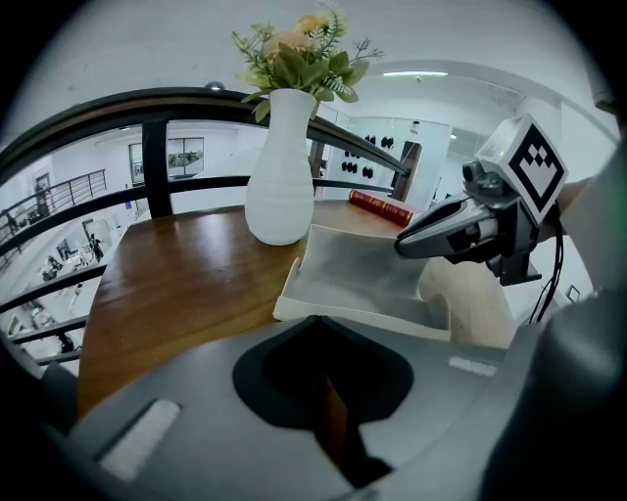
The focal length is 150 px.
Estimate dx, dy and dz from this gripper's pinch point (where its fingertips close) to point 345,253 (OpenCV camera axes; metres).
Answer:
(0.024, -0.047, 0.047)

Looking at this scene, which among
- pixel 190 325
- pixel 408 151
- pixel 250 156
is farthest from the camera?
pixel 250 156

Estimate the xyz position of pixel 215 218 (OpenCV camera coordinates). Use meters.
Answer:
(-0.197, -0.057, 0.255)

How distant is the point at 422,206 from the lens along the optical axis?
2.66 meters

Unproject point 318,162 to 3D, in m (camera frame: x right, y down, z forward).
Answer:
(0.046, -1.310, 2.100)

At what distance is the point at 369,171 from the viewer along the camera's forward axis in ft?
10.81

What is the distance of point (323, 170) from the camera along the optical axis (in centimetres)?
373.2

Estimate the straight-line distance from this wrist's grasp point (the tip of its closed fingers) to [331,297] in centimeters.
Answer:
3.6

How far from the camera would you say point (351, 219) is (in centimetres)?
38.7

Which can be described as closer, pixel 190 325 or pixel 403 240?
pixel 190 325

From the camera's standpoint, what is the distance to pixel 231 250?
0.607ft

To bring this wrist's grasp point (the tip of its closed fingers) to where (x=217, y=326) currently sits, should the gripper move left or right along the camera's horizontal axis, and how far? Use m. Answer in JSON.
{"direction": "left", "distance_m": 0.088}

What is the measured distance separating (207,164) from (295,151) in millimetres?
5574

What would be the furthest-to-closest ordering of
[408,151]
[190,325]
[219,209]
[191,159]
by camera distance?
[191,159] → [408,151] → [219,209] → [190,325]

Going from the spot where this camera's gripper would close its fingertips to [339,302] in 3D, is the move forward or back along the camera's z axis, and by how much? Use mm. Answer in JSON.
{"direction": "forward", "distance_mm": 32}

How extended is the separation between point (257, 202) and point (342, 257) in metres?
0.12

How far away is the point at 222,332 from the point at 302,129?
0.761 feet

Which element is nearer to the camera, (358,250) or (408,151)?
(358,250)

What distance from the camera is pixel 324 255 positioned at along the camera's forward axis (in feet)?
0.52

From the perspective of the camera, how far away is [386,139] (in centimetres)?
274.2

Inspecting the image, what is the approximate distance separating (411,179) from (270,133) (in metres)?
1.49

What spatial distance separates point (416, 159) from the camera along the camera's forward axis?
1095mm

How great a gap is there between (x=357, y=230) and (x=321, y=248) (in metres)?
0.20

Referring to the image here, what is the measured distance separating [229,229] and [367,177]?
388.1cm

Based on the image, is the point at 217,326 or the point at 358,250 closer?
the point at 217,326

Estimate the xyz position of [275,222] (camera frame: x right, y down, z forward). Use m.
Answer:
(-0.051, -0.032, 0.184)

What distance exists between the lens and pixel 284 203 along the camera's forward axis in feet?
0.58
